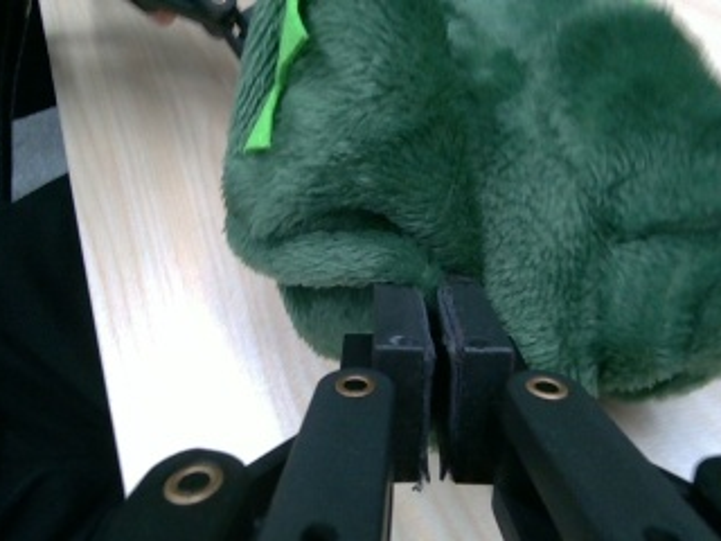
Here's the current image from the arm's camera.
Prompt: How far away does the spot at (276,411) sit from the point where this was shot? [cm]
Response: The camera is 14.8 cm from the spot at (276,411).

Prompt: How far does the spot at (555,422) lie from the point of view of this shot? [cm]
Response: It's roughly 6.0 cm from the lens.

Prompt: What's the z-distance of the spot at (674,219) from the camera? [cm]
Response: 9.6 cm from the camera.

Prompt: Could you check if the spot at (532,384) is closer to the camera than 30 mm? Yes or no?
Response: No

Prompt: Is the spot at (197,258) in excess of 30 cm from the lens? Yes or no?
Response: No

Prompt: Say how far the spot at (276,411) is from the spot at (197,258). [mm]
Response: Roughly 71 mm.

